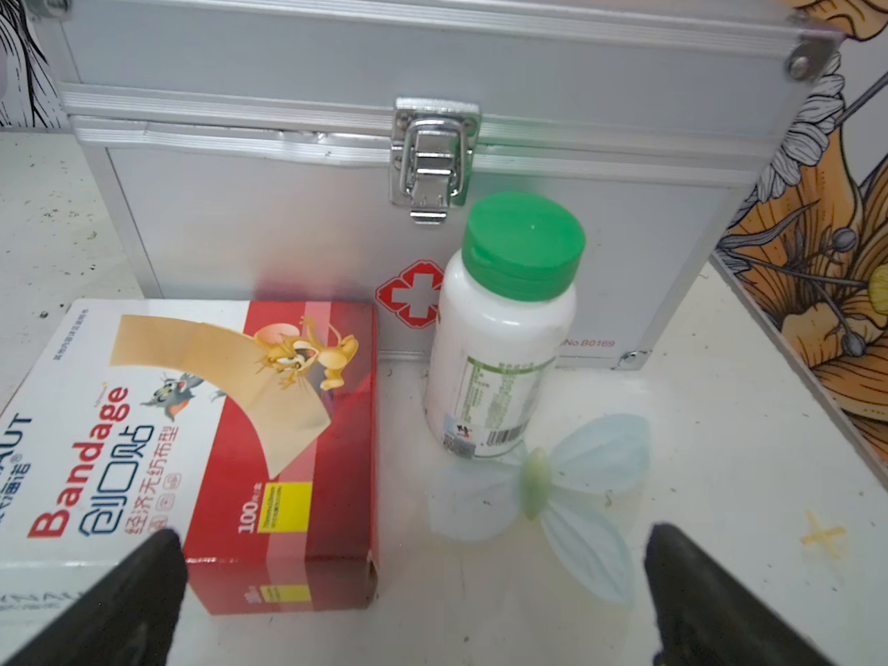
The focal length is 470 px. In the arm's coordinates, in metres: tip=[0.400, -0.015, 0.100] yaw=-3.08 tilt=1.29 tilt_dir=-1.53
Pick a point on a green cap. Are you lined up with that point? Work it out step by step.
Green cap: at (524, 245)
Going straight down, the gripper lands at: (399, 656)
Gap right in the picture ≈ 0.034 m
Gap up in the picture ≈ 0.084 m
Picture right, in the arm's axes = (cos(yaw), sin(yaw)) = (cos(-3.08), sin(-3.08)) = (-0.998, -0.062)
Picture up, in the arm's axes = (-sin(yaw), cos(yaw)) = (0.062, -0.998)
Move = gap right · picture right + gap up · picture up = 0.034 · (-0.998, -0.062) + 0.084 · (0.062, -0.998) = (-0.029, -0.086) m
Target = tip + move = (0.400, -0.015) + (-0.029, -0.086) = (0.371, -0.101) m
Length of the move = √((-0.029)² + (-0.086)²) = 0.091 m
Lined up (within 0.02 m)? 0.091 ≥ 0.02, so no
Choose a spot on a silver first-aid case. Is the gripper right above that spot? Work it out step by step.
Silver first-aid case: at (408, 85)
Going straight down, the gripper lands at: (399, 656)
Gap right in the picture ≈ -0.006 m
Gap up in the picture ≈ 0.119 m
Picture right, in the arm's axes = (cos(yaw), sin(yaw)) = (cos(-3.08), sin(-3.08)) = (-0.998, -0.062)
Picture up, in the arm's axes = (-sin(yaw), cos(yaw)) = (0.062, -0.998)
Move = gap right · picture right + gap up · picture up = -0.006 · (-0.998, -0.062) + 0.119 · (0.062, -0.998) = (0.013, -0.118) m
Target = tip + move = (0.400, -0.015) + (0.013, -0.118) = (0.413, -0.133) m
Length of the move = √(0.013² + (-0.118)²) = 0.119 m
Lined up (within 0.02 m)? 0.119 ≥ 0.02, so no
